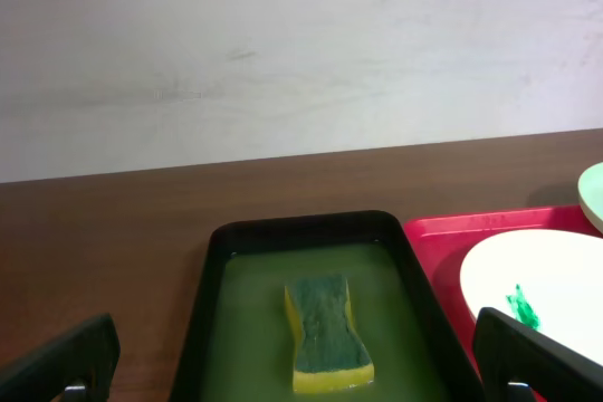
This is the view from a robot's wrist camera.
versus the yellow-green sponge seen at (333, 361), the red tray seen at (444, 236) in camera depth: farther
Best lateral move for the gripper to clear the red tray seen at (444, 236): left.
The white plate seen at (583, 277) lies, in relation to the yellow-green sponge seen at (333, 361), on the right side of it in the image.
